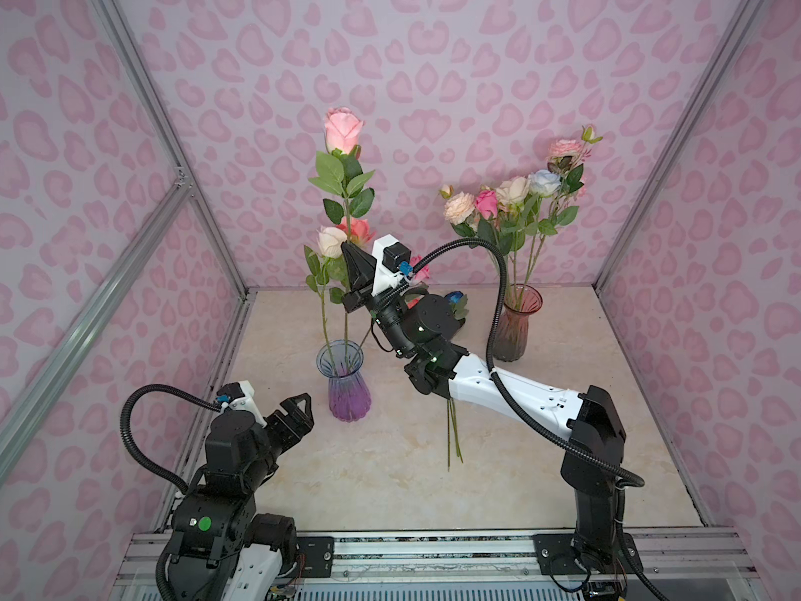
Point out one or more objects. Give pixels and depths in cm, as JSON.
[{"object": "white blue rose stem", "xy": [540, 214], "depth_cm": 84.9}, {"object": "cream white rose stem", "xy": [517, 189], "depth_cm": 79.0}, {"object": "aluminium base rail", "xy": [490, 564], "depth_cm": 74.0}, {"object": "aluminium diagonal frame bar", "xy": [177, 189], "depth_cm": 91.4}]
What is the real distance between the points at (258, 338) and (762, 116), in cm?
125.7
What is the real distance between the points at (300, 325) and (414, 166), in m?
0.568
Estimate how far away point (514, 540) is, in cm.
78.0
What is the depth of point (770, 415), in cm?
71.1
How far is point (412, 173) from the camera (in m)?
0.974
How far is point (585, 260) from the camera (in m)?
1.193
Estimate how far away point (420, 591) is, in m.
0.714
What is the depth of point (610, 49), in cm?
77.6
